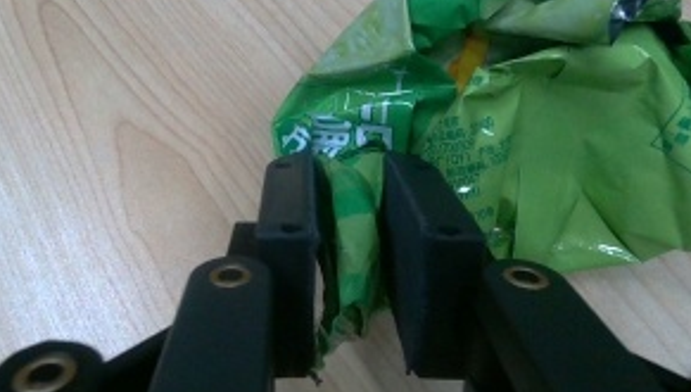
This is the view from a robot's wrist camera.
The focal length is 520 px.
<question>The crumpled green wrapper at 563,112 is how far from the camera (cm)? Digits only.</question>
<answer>10.5</answer>
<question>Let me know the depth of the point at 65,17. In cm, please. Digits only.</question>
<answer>16.0</answer>
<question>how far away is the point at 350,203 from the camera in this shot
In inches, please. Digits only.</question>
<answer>3.7</answer>
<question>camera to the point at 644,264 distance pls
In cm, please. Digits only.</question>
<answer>14.0</answer>
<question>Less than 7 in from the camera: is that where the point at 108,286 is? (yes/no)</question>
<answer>yes</answer>
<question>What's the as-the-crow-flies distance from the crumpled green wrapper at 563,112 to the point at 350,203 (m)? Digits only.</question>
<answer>0.046</answer>
